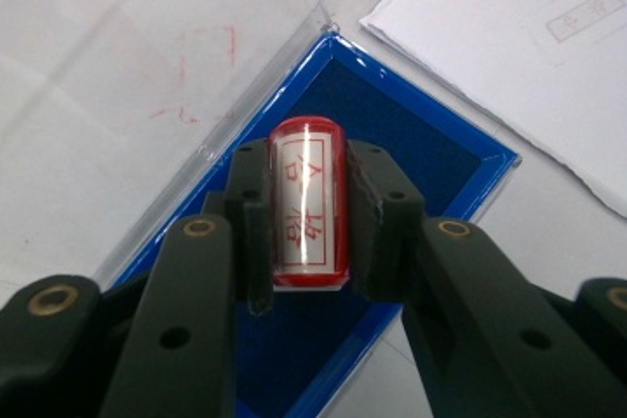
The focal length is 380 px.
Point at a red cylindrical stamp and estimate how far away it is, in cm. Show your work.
Pixel: (307, 140)
Opposite edges: (306, 117), (310, 288)
Span in the image = sqrt((310 - 306)^2 + (288 - 117)^2) = 171 px
True span ≈ 4.8 cm
Distance from the camera = focal length * true span / span in the image = 380 * 4.8 / 171 = 10.7 cm
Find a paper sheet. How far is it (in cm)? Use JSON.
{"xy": [546, 58], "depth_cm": 14.7}
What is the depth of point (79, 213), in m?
0.158
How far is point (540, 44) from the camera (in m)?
0.148
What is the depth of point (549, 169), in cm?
14.2
